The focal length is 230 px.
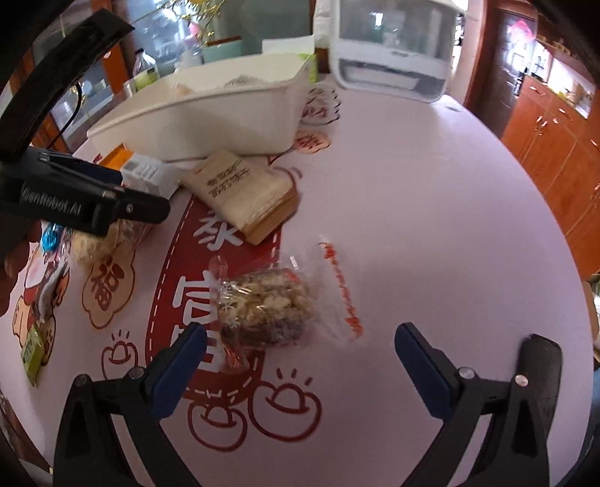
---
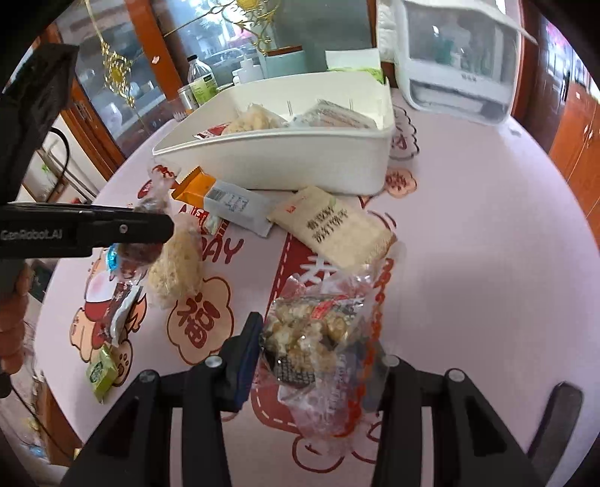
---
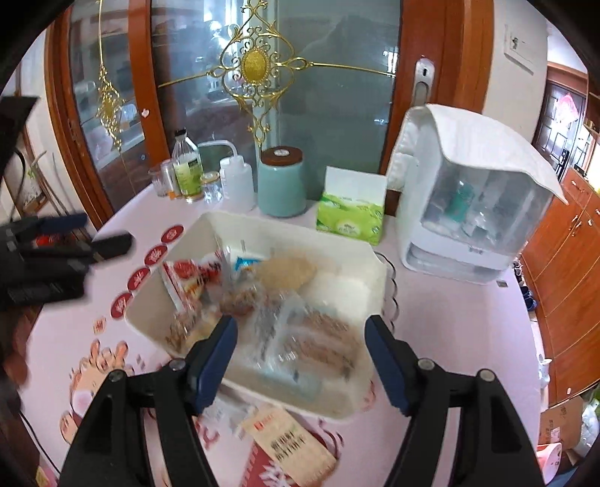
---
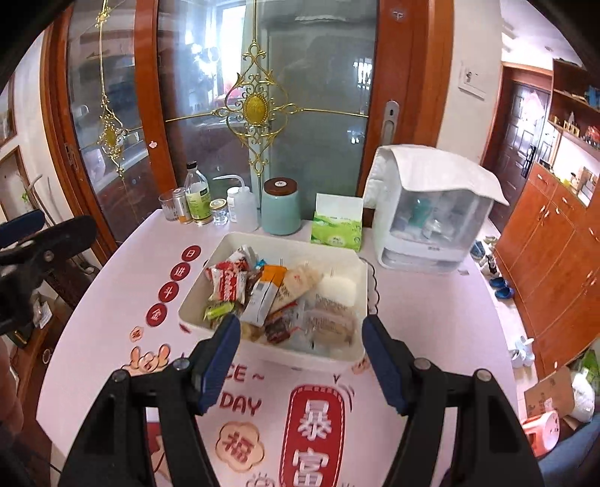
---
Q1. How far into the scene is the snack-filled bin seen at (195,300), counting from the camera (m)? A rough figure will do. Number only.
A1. 0.39

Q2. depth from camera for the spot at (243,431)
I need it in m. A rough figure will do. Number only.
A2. 0.28

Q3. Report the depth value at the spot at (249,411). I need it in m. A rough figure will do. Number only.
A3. 0.31

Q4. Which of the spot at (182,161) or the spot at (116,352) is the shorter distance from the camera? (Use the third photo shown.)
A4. spot at (116,352)

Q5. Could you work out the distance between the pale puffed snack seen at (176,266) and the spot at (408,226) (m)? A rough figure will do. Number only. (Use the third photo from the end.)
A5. 0.23

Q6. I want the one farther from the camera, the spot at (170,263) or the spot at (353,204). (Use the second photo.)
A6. spot at (353,204)

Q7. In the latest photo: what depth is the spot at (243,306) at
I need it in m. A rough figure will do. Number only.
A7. 0.43

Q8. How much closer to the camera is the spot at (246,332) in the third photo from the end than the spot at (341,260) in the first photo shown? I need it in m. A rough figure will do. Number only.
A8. 0.07

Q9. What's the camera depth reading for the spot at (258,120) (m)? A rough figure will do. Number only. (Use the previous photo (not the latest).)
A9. 0.46

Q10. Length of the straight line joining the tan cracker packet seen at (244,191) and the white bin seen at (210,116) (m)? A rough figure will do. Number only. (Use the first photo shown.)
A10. 0.10

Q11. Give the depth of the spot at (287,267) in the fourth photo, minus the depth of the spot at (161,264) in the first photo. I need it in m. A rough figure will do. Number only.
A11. 0.37

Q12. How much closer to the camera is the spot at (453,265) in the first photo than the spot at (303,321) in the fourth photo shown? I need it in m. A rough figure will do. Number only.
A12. 0.21

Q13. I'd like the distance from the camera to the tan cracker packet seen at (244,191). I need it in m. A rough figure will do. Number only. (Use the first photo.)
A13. 0.18

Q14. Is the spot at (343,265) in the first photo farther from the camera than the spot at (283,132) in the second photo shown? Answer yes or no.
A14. No.

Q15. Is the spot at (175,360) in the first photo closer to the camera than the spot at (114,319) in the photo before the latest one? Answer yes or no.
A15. Yes.

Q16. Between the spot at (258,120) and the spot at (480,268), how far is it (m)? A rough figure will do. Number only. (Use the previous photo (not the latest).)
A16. 0.58

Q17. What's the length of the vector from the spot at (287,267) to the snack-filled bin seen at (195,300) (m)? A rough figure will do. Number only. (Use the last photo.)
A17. 0.23

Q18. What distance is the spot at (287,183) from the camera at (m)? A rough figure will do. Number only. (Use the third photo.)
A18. 0.44

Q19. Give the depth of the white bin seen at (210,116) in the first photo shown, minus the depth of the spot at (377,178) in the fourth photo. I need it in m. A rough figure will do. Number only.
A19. -0.34

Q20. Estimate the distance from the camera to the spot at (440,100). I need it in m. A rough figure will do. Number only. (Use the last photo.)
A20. 0.38

